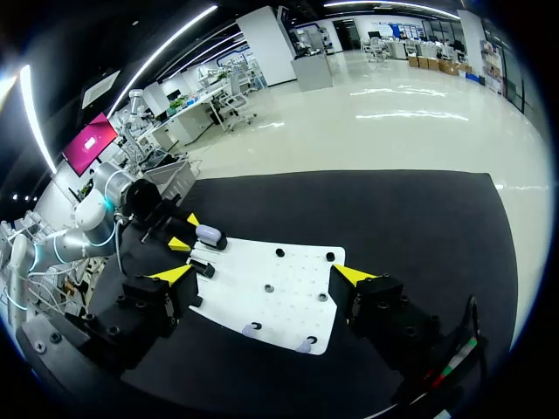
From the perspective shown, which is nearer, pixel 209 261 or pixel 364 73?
pixel 209 261

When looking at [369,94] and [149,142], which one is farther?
[149,142]

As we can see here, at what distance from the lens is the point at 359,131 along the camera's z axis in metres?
1.736

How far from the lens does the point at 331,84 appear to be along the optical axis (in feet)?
9.912

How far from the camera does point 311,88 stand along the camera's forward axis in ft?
10.543

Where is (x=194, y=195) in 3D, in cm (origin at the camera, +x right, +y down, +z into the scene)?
(-22.3, -2.6, 52.3)

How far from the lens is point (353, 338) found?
0.547 ft

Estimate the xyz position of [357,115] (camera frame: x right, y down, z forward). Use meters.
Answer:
(1.133, -1.127, 1.974)

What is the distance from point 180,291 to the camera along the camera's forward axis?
75mm

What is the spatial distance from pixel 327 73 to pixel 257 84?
2.532 meters

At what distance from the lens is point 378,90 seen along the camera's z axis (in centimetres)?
232.8

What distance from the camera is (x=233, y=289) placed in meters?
0.275

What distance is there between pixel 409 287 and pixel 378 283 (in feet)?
0.621

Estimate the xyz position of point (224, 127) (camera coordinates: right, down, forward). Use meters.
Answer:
(-0.869, -1.519, 3.367)

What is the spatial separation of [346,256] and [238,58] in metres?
6.761

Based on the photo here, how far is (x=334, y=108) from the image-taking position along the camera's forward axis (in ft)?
7.612

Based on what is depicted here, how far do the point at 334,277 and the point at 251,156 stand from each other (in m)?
2.188

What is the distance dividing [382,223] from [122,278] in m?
0.667

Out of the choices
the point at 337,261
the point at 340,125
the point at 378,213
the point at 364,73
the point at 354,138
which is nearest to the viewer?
the point at 337,261

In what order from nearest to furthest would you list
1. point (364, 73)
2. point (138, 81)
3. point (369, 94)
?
1. point (369, 94)
2. point (364, 73)
3. point (138, 81)

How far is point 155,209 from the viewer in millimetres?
328

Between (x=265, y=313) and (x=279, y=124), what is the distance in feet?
8.734

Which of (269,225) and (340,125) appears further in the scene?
(340,125)
